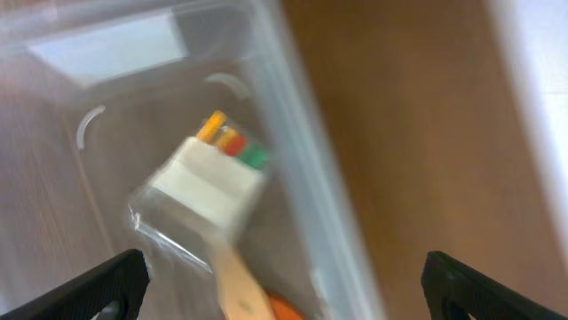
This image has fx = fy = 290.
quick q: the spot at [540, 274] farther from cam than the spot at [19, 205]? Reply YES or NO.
YES
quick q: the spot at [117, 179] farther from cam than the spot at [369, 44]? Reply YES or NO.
NO
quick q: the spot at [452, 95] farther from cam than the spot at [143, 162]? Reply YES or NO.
YES
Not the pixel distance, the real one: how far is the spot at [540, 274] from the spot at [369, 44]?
Roughly 0.304 m
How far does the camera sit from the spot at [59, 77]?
Roughly 0.236 m
